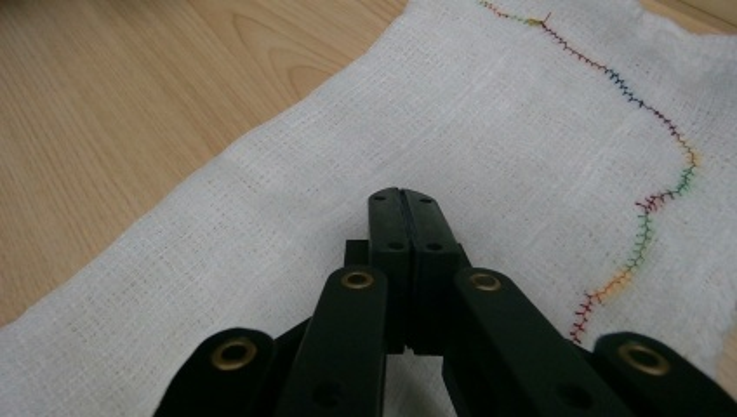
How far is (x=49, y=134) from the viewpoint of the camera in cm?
14.5

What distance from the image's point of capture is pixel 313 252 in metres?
0.113

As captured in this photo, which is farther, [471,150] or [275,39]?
[275,39]

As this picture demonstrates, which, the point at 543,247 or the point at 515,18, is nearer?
the point at 543,247

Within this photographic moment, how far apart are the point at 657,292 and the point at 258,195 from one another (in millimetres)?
122

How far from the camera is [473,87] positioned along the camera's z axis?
0.141 meters

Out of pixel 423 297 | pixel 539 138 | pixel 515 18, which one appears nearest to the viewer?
pixel 423 297

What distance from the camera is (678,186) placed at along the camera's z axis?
11.8 centimetres

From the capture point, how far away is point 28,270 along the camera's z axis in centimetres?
11.9

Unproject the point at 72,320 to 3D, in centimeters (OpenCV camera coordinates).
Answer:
(-8.9, 3.4, 11.3)

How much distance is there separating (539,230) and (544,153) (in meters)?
0.029

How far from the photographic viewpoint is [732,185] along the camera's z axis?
0.383 feet

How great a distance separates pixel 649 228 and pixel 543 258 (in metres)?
0.034

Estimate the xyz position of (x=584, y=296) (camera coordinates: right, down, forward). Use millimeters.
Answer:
(61, 25, 105)

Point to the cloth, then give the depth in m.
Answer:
[485,131], 0.132 m

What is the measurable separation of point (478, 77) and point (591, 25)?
55 mm

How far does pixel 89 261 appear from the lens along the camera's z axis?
0.394 ft

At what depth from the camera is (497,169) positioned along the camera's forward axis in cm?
12.5
